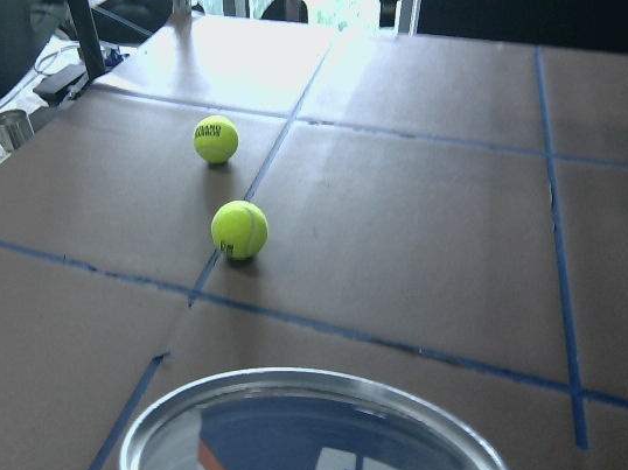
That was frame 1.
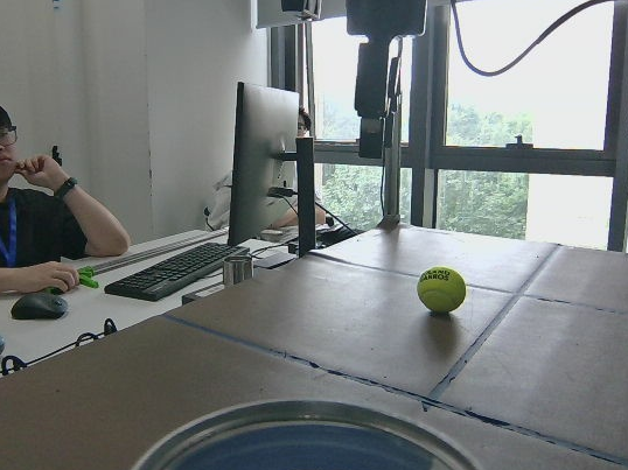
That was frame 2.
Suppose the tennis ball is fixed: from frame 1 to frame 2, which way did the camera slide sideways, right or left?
left
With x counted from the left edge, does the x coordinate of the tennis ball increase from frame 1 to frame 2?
yes
